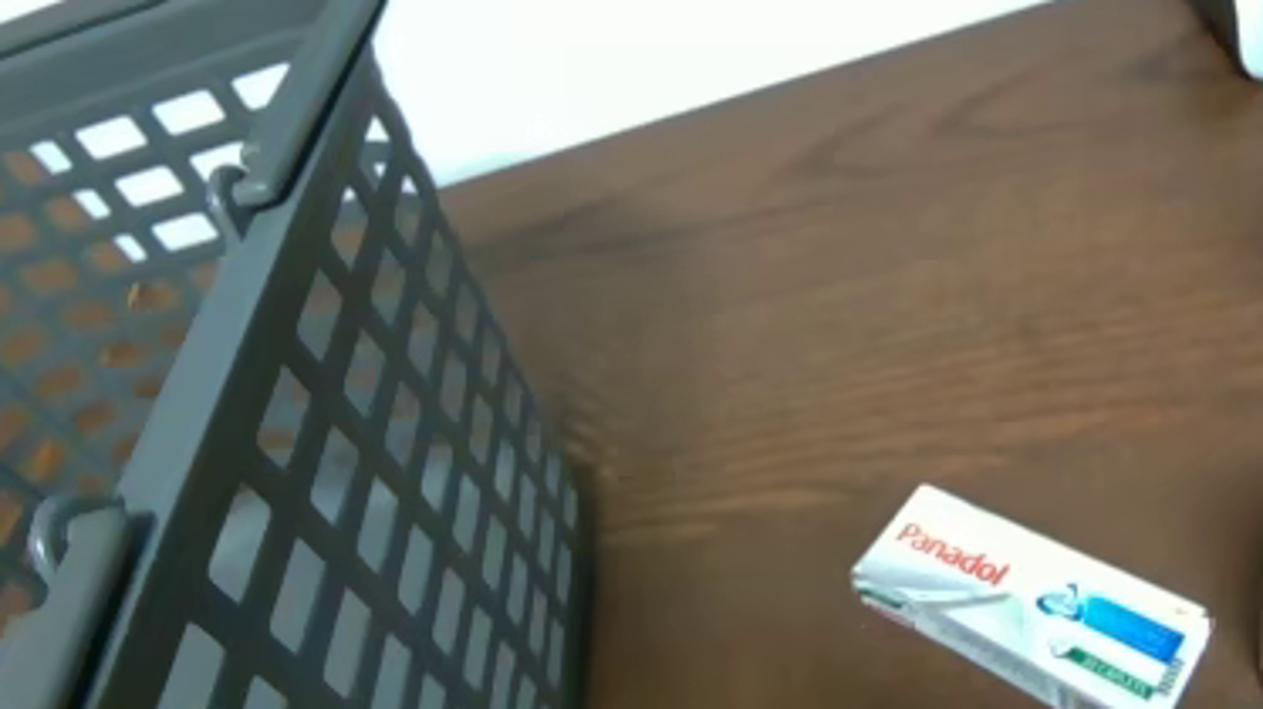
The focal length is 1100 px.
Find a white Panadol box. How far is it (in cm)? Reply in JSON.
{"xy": [1021, 602], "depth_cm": 39.5}
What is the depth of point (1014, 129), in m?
0.61
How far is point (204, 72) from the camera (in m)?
0.38
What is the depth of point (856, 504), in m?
0.48
